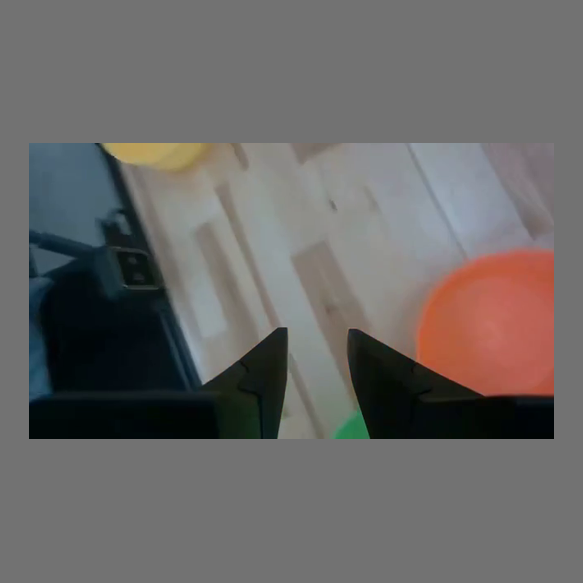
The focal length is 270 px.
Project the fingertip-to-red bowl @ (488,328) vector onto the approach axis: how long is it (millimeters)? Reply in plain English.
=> Counting only the direction the gripper points, the red bowl @ (488,328) is ahead of the jaw tips by 85mm.
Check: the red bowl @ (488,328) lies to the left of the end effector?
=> No.
